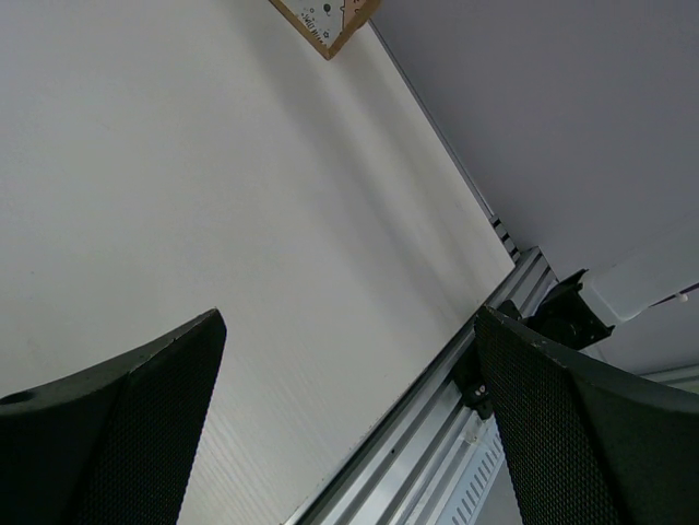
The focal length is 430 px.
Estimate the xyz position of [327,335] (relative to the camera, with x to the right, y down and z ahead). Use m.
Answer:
(-0.024, 0.065, 0.399)

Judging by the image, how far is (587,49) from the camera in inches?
24.70

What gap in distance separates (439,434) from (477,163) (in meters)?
0.515

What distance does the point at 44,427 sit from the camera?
0.063 metres

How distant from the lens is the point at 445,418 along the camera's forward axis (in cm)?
46.1

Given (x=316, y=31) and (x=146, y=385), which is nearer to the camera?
(x=146, y=385)

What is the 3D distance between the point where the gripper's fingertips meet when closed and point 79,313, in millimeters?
217

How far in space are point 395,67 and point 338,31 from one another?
0.173 metres

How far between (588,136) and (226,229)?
1.931ft

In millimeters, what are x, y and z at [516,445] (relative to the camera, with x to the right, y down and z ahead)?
(43, 47, 111)

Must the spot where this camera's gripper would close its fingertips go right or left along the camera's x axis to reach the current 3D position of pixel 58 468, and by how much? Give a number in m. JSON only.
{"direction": "left", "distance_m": 0.044}

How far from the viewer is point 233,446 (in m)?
0.306

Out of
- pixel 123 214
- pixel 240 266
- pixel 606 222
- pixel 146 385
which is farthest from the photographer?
pixel 606 222

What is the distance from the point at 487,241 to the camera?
67.4 cm

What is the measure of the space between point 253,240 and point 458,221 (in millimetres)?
355

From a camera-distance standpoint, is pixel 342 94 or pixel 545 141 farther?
pixel 545 141

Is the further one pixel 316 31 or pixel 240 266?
pixel 316 31

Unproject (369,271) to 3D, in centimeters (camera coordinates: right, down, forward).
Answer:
(1.8, 0.6, 46.9)

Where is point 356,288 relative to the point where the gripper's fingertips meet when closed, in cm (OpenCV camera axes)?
(0.5, 0.6, 29.7)

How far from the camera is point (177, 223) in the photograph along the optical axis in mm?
344

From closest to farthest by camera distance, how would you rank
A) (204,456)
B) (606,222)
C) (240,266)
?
(204,456) → (240,266) → (606,222)

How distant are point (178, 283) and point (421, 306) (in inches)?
11.06

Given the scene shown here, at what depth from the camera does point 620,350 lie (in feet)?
2.570

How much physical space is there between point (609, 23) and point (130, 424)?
759mm

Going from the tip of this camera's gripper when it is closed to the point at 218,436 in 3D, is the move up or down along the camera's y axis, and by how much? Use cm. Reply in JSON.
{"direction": "down", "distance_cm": 10.4}

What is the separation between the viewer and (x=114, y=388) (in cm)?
8.2

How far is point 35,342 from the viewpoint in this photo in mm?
255
